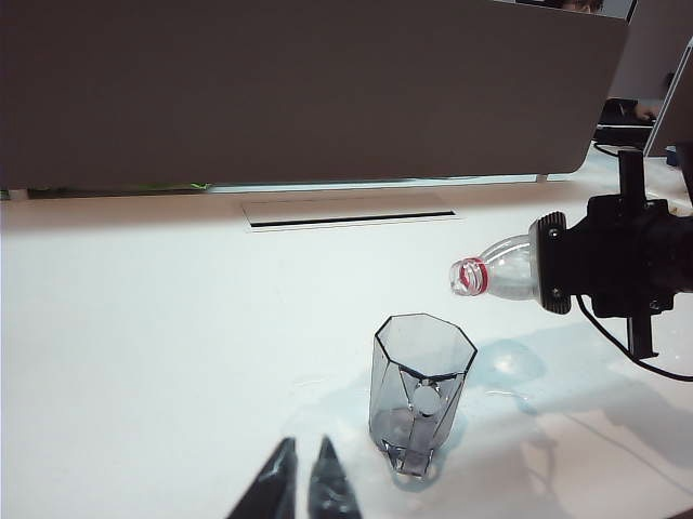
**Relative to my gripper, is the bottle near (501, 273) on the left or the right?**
right

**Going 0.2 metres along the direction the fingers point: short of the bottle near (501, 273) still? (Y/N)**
Y

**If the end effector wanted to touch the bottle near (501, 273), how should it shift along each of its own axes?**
right 0.128 metres, down 0.128 metres, forward 0.290 metres

